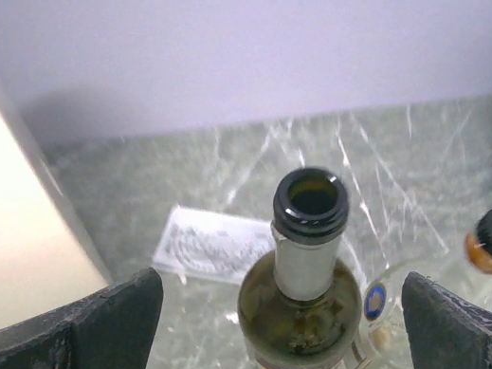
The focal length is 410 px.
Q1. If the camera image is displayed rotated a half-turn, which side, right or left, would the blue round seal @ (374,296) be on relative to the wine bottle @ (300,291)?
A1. left

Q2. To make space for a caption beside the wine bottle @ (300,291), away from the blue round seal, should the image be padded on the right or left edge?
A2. left

